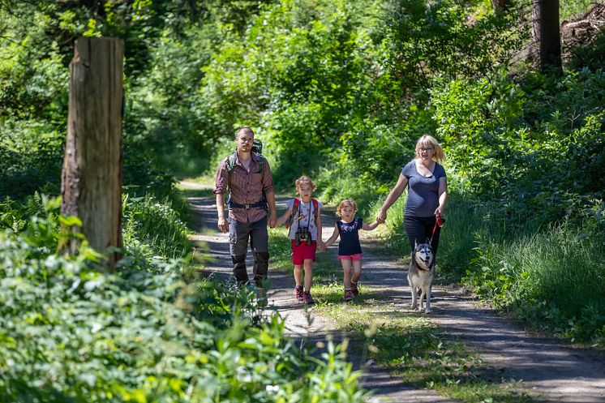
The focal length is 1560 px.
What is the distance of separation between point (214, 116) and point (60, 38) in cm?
1499

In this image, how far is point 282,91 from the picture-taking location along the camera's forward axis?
160 feet

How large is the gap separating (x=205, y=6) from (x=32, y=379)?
1512 inches

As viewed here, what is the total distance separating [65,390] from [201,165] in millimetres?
55826

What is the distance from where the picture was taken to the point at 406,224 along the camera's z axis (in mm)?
19562

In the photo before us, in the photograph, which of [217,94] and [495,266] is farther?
[217,94]

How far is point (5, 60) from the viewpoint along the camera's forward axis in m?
44.4

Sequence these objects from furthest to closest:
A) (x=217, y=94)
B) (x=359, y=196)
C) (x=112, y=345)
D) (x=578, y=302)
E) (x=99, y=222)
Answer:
(x=217, y=94) > (x=359, y=196) > (x=578, y=302) > (x=99, y=222) > (x=112, y=345)

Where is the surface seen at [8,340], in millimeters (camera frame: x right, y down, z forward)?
(-1610, 759, 8531)

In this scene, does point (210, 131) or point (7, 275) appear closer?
point (7, 275)

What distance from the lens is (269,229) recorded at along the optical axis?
3173 cm

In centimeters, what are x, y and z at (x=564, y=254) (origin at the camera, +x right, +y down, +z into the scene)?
(311, 62, 1845)

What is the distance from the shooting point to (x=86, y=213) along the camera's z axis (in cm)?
1065

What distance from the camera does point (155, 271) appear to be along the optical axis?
14.8 metres

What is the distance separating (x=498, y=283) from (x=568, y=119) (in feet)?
28.9

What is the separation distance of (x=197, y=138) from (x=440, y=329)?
51892 millimetres

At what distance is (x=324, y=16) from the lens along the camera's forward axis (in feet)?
173

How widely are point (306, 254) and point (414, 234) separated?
1379 mm

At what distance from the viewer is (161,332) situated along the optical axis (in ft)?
30.6

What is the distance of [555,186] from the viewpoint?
23.9 metres

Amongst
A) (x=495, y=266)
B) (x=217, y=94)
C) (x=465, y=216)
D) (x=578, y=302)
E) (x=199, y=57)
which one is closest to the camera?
(x=578, y=302)

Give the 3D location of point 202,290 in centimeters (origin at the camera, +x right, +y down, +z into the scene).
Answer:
(-108, 96, 1680)

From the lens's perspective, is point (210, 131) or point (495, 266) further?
point (210, 131)
